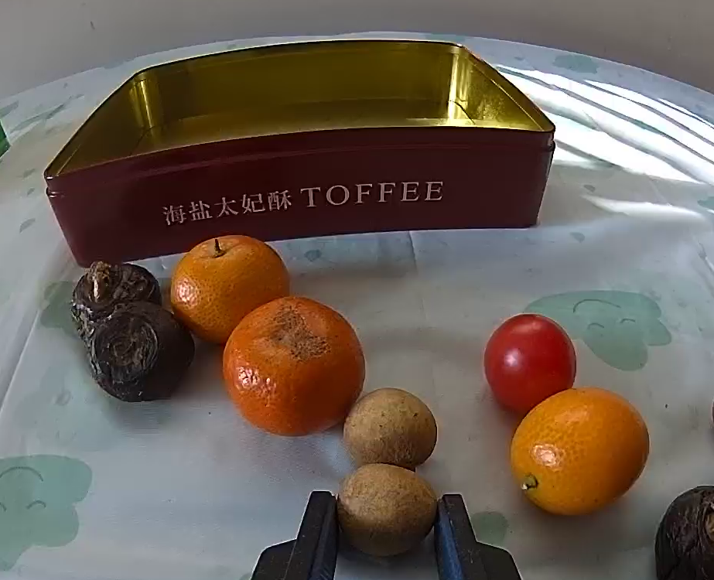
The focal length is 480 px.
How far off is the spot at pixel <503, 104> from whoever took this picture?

Around 25.8 cm.

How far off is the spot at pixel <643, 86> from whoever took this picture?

Around 47.9 cm.

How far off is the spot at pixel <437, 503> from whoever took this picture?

Around 10.9 cm.

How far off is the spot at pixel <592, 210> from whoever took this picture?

Around 24.0 cm.

